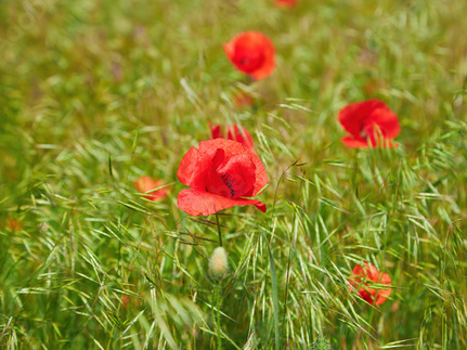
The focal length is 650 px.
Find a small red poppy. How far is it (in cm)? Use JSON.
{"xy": [220, 177], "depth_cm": 43.8}
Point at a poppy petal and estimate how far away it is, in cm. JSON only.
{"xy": [210, 203], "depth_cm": 40.3}
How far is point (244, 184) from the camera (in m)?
0.439
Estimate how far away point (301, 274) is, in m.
0.458
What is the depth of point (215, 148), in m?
0.432
